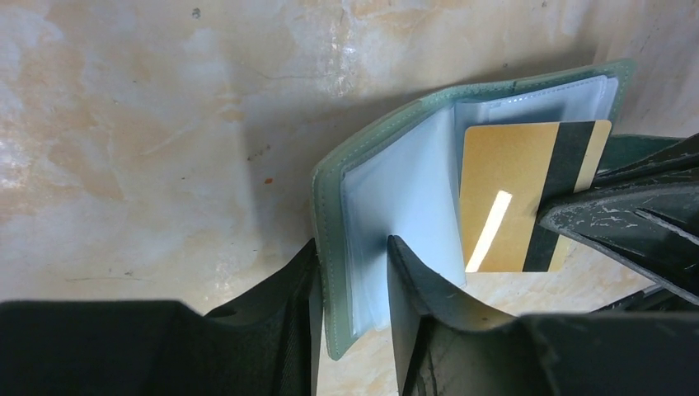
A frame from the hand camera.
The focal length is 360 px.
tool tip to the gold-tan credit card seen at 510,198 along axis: 0.021 m.
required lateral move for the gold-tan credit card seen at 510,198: Right.
